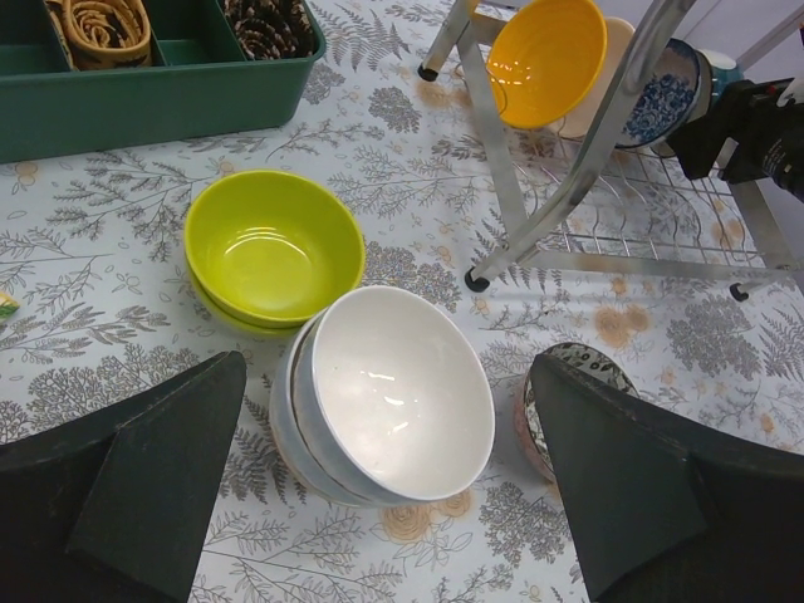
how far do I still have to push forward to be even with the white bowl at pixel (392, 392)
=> Something like 0.075 m.
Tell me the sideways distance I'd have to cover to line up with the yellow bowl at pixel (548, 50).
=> For the yellow bowl at pixel (548, 50): 0.151 m to the right.
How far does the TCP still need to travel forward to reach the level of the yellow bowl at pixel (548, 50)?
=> I'd say 0.414 m.
